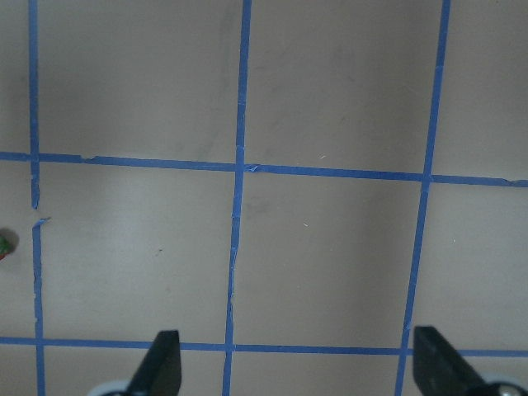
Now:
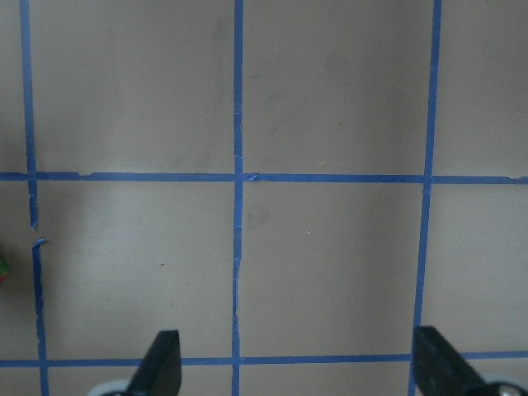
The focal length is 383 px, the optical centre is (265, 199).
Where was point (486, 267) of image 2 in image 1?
[479, 267]
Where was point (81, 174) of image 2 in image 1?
[83, 157]
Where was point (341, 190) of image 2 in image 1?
[341, 184]
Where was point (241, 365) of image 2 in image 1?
[233, 352]
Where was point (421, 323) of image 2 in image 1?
[414, 320]
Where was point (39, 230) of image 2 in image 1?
[40, 211]
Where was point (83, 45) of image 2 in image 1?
[90, 28]
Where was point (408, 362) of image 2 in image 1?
[398, 356]
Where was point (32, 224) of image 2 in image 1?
[33, 205]
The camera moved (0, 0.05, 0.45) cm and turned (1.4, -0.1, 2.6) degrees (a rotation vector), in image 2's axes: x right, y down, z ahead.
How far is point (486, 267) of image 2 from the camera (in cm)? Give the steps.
Same point in image 1: (479, 267)
Lens distortion: small
With the camera's turn undone = (479, 267) rotated by (-1.4, 0.1, -2.6) degrees = (484, 267)
Shift in x = 484 - 486 = -2 px, too small to triangulate
Depth by eye ≈ 50.1 cm
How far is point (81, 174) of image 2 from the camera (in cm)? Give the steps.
Same point in image 1: (83, 157)
Lens distortion: small
With the camera's turn undone = (83, 157) rotated by (-1.4, 0.1, -2.6) degrees = (83, 175)
Shift in x = 83 - 81 = 2 px, too small to triangulate
Depth by eye ≈ 45.4 cm
